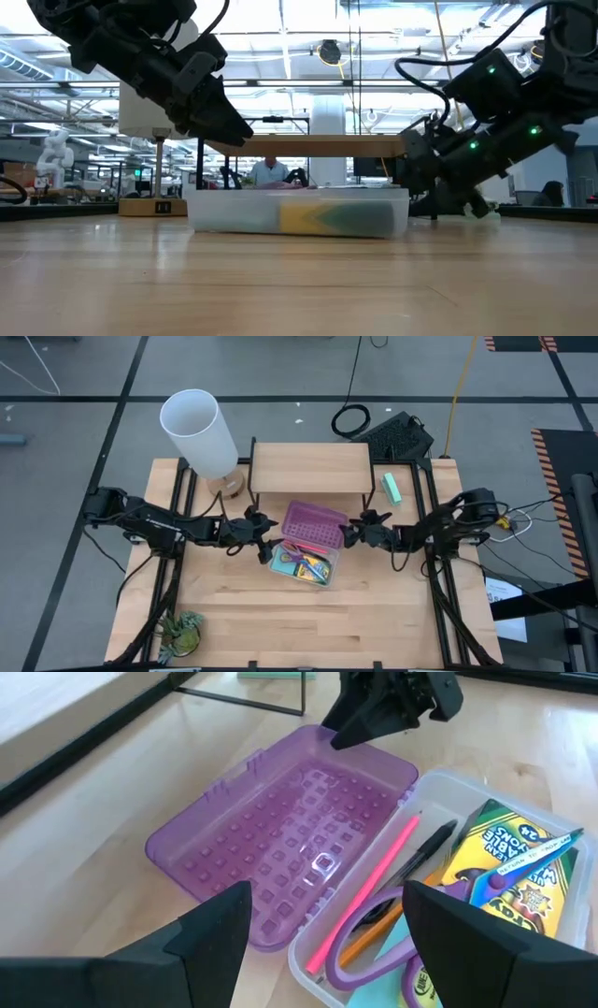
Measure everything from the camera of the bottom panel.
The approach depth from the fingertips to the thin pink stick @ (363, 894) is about 10.3 cm.
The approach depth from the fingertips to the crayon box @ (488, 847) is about 10.5 cm.
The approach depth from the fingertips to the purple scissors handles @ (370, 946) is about 7.3 cm.
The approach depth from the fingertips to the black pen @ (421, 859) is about 13.2 cm.
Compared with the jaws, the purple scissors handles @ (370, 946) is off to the right.
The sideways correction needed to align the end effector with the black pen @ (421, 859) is 8.7 cm to the right.
